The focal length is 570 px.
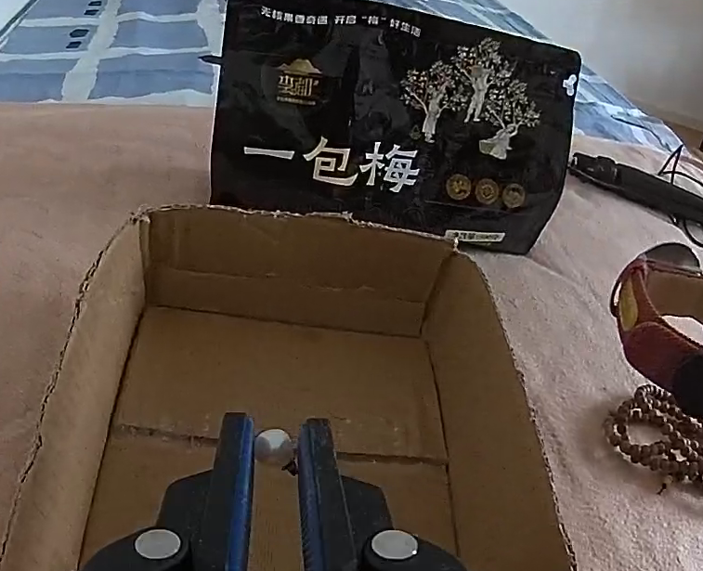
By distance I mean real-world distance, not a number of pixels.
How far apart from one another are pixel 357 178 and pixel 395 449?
0.562 feet

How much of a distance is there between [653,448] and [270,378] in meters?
0.214

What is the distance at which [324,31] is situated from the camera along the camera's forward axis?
312 millimetres

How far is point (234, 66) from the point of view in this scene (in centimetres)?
30.9

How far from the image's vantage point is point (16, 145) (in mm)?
372

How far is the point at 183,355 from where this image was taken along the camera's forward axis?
0.879 ft

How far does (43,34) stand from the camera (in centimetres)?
61.9

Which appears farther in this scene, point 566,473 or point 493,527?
point 566,473

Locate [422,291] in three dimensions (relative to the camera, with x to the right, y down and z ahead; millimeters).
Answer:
(37, 3, 300)

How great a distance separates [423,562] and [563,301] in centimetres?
33.3

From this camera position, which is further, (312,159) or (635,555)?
(312,159)

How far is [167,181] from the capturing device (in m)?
0.382

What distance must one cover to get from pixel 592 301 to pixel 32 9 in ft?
2.755

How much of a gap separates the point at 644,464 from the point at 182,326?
10.41 inches

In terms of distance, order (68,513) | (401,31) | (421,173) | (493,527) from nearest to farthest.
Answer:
(68,513) < (493,527) < (401,31) < (421,173)

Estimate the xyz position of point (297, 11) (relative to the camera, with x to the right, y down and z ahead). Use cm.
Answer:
(-2.7, -15.8, 30.4)

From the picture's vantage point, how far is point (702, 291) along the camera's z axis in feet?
0.572

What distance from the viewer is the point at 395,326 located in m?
0.309

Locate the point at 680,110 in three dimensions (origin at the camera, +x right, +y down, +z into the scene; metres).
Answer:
(1.364, -0.697, 1.990)

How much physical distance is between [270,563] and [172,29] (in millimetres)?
681

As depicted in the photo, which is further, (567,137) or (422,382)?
(567,137)

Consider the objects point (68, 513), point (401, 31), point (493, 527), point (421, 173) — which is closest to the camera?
point (68, 513)

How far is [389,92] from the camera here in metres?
0.336
